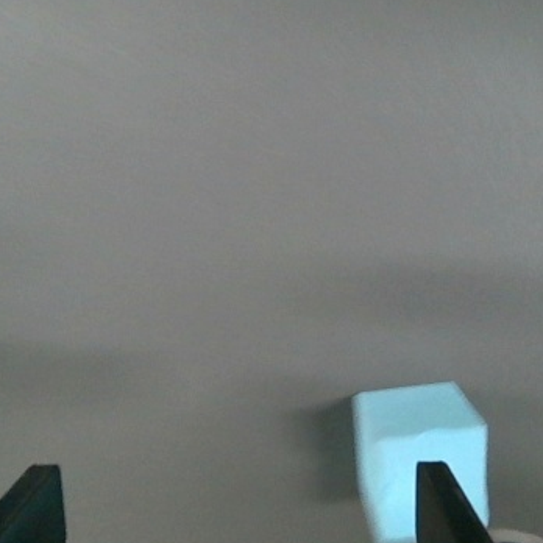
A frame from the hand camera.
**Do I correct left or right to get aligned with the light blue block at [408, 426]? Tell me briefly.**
For the light blue block at [408, 426], it's right.

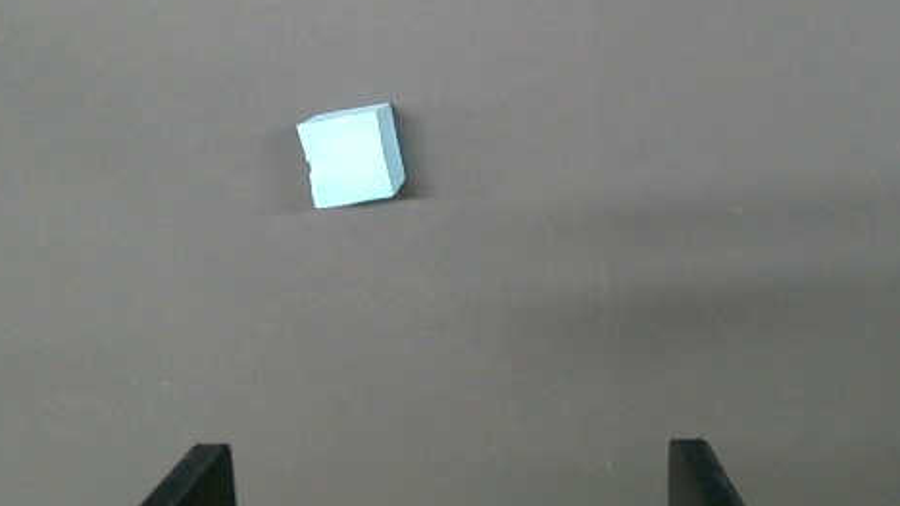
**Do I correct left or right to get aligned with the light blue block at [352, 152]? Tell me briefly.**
For the light blue block at [352, 152], it's left.

